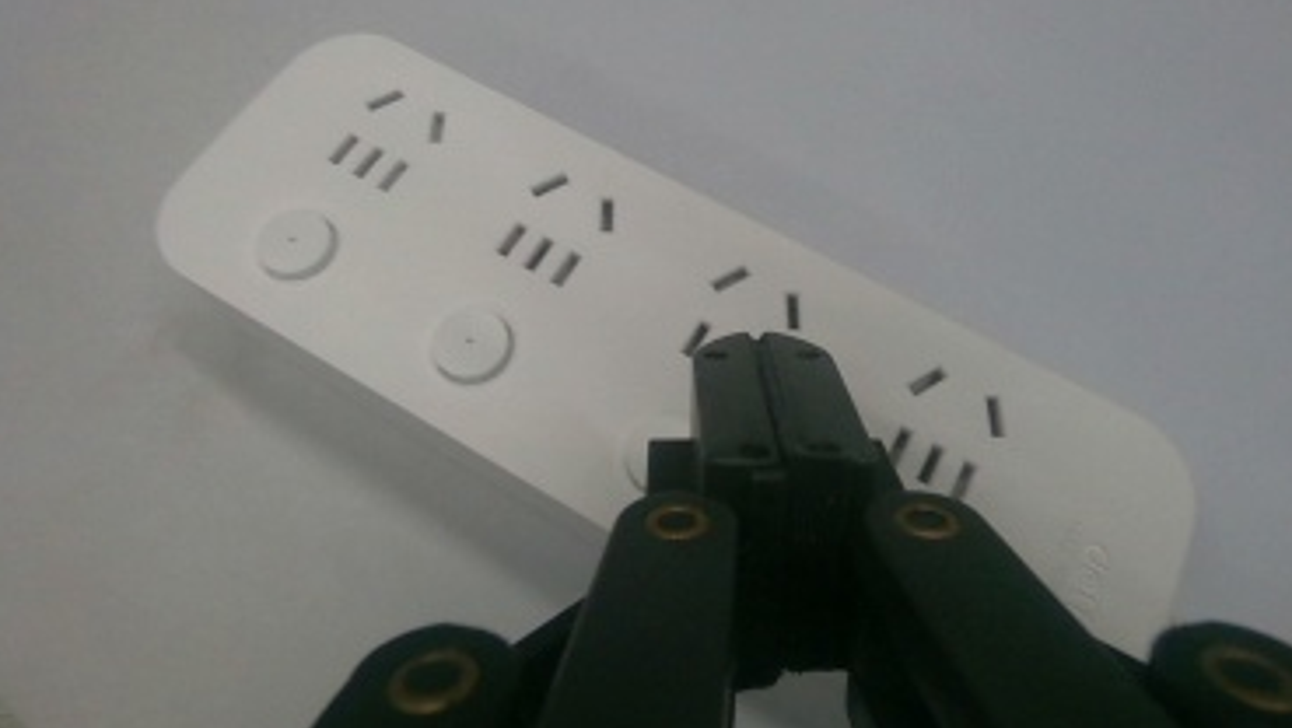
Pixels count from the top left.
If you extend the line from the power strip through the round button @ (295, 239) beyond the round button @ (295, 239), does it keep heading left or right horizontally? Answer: left
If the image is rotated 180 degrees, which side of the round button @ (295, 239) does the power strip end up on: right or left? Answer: left
